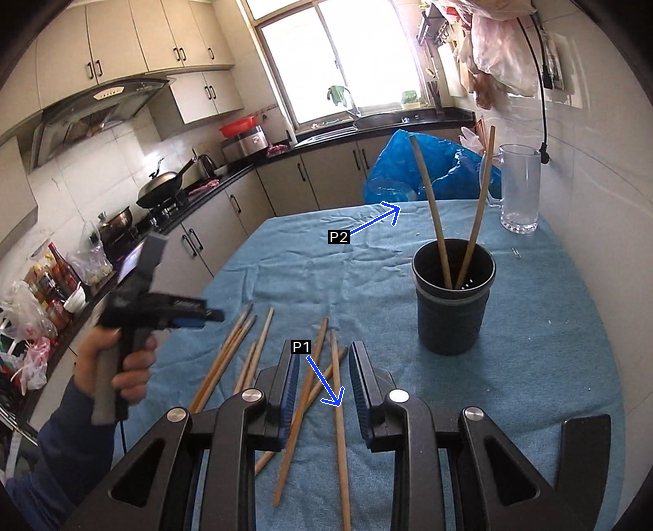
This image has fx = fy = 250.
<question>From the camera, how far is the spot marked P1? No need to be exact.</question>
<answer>22 centimetres</answer>
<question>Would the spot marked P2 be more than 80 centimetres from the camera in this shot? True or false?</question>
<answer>false</answer>
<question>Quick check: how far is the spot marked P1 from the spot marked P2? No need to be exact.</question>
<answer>44 centimetres</answer>
